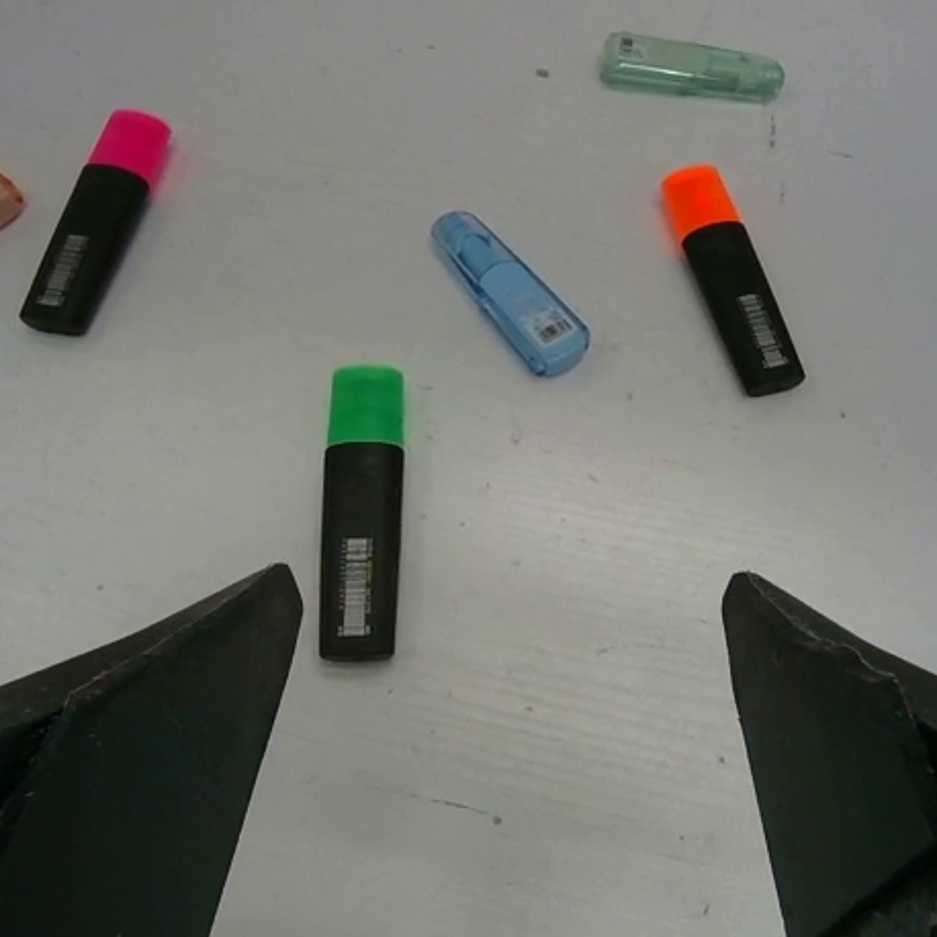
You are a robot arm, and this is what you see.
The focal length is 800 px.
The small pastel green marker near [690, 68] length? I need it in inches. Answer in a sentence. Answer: From one end to the other, the small pastel green marker near [690, 68] is roughly 3.4 in.
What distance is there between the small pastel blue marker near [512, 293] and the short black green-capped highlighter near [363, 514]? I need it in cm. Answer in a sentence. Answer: The small pastel blue marker near [512, 293] and the short black green-capped highlighter near [363, 514] are 10.5 cm apart.
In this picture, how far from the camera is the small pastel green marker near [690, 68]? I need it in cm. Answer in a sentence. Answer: Looking through the camera, the small pastel green marker near [690, 68] is about 36.8 cm away.
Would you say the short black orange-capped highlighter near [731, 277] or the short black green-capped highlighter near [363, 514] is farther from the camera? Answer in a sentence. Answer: Between the short black orange-capped highlighter near [731, 277] and the short black green-capped highlighter near [363, 514], the object deeper in the scene is the short black orange-capped highlighter.
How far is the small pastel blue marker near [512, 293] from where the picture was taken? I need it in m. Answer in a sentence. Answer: The camera sees the small pastel blue marker near [512, 293] at a depth of 0.307 m.
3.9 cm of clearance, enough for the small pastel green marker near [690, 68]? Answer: yes
